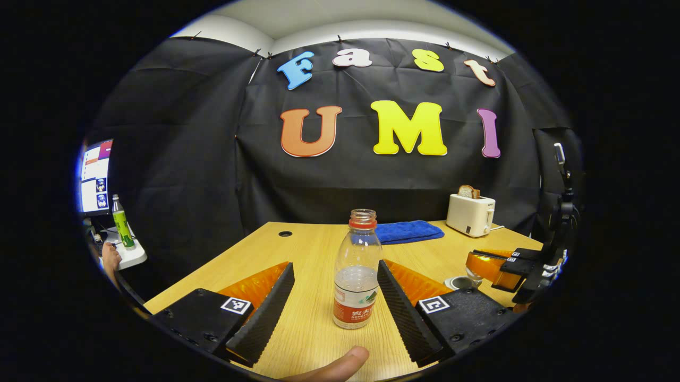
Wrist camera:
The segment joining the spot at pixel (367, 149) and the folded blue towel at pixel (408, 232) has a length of 39.3 centimeters.
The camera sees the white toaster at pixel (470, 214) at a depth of 46.7 centimeters.
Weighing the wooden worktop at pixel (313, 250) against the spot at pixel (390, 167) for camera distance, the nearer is the wooden worktop at pixel (313, 250).
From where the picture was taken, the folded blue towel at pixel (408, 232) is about 51.6 centimeters away.
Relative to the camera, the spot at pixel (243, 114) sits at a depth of 65.7 centimeters.
